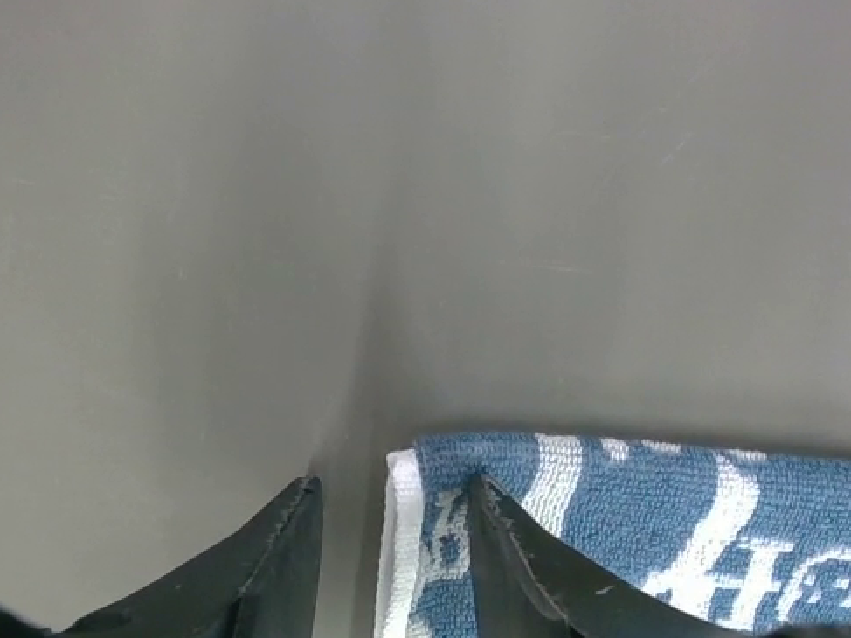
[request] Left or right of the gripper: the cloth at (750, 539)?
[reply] right
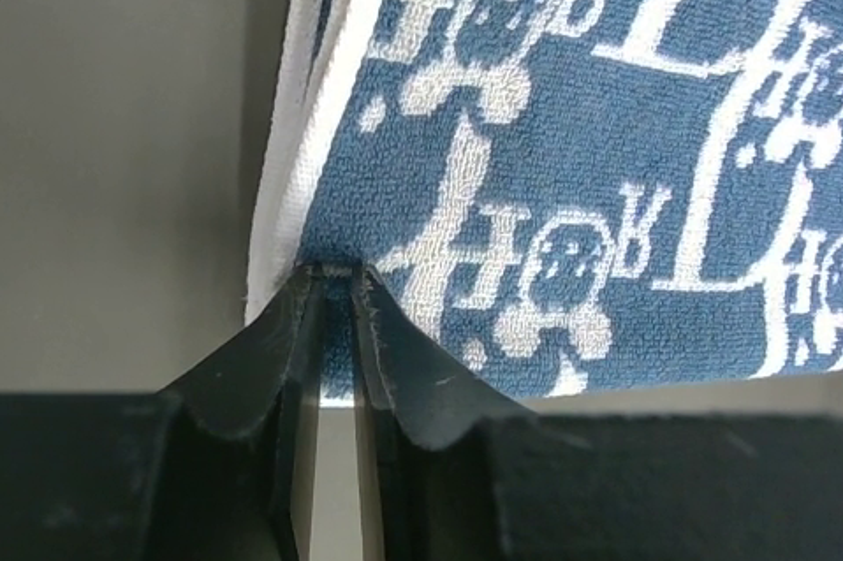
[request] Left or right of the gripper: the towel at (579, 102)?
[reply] right
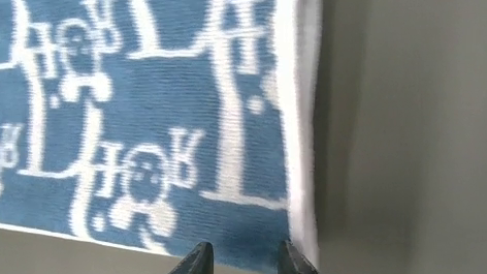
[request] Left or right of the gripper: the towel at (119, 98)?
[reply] left
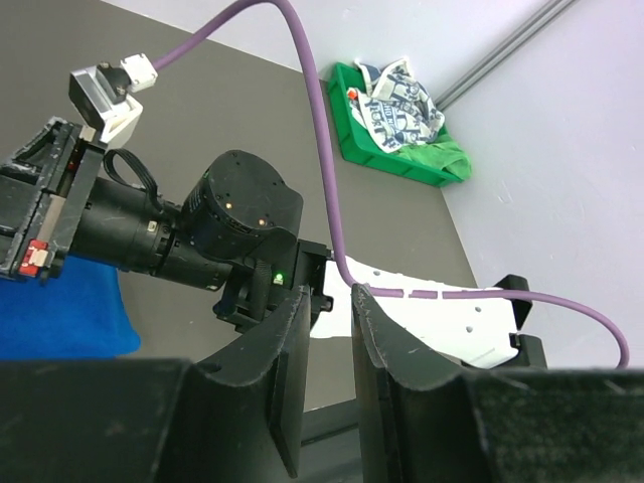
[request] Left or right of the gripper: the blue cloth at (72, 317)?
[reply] left
